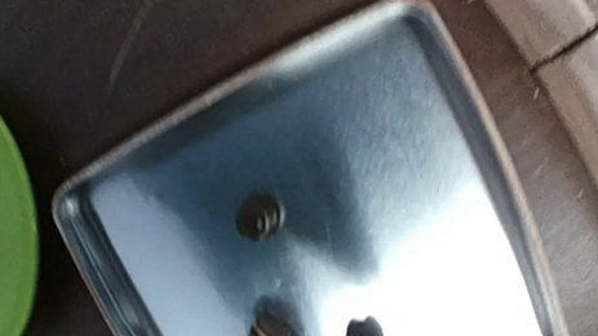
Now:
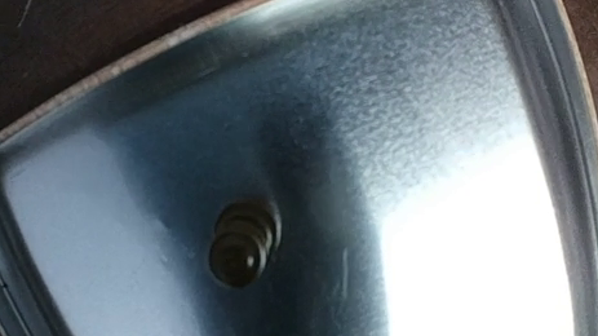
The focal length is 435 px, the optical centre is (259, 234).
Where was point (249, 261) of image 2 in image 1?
[259, 223]
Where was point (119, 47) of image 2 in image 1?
[174, 103]
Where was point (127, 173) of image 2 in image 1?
[184, 183]
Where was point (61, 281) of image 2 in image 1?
[141, 259]
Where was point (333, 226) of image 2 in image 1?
[318, 208]
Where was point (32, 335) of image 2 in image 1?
[119, 300]
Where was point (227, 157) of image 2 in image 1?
[247, 168]
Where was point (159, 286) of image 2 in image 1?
[208, 256]
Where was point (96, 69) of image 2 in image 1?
[160, 118]
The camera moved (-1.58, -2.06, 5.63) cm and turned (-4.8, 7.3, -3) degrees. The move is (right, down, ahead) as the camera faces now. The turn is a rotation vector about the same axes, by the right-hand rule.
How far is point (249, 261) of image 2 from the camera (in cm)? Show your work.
In image 1: (259, 223)
Lens distortion: small
Corrected for the turn = (259, 223) rotated by (4.8, -7.3, 3) degrees = (205, 185)
Parallax in y = 185 − 261 = -76 px
Pixels from centre = 185 − 234 = -49 px
Depth = (focal length × move down − pixels from centre × move ahead) / parallax = (435 × (-2.06) − (-49) × 5.63) / (-76) = (-896.1 − (-275.87)) / (-76) = -620.23 / (-76) = 8.2 cm
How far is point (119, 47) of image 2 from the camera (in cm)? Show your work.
In image 1: (174, 103)
Lens distortion: too large to triangulate
Depth ≈ 9.9 cm
